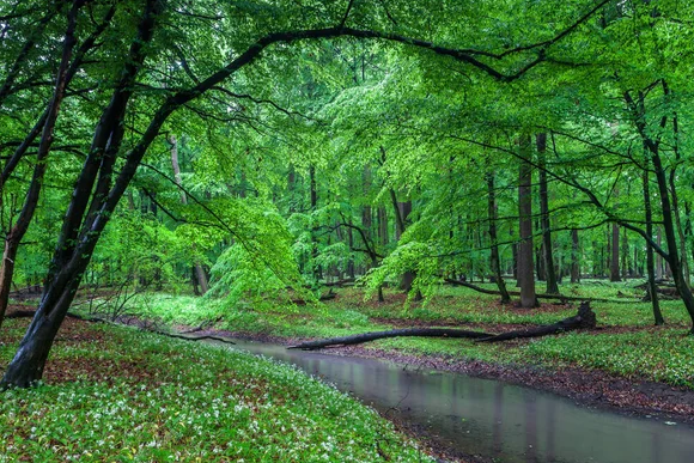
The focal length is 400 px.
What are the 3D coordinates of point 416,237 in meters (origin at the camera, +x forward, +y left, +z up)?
(15.12, -2.64, -0.23)

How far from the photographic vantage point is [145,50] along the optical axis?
6222 millimetres

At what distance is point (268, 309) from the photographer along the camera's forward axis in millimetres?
11751

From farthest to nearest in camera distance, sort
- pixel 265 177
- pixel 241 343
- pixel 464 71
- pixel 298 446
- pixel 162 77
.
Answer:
pixel 241 343 > pixel 265 177 > pixel 162 77 > pixel 464 71 > pixel 298 446

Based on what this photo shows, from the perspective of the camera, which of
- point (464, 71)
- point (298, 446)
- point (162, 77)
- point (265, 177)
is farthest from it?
point (265, 177)

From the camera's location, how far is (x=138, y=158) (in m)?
6.96

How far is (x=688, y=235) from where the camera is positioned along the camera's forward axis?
2613 centimetres

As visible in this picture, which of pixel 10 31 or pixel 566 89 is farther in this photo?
pixel 566 89

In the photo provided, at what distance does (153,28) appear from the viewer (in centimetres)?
647

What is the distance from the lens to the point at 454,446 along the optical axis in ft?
24.0

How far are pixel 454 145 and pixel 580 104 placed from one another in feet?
11.0

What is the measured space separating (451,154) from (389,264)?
428cm

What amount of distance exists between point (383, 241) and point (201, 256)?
22029 millimetres

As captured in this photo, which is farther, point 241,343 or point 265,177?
point 241,343

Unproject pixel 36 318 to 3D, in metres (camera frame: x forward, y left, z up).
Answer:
(6.14, 4.73, -1.33)

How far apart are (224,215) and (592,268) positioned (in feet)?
171

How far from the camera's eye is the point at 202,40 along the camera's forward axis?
27.7 ft

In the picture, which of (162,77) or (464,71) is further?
(162,77)

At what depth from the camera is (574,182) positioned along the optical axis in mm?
11817

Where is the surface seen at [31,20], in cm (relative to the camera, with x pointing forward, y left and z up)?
(704, 551, 368)

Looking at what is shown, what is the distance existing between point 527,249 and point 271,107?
1464 cm

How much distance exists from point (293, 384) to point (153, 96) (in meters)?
6.05

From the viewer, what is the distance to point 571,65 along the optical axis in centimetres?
747
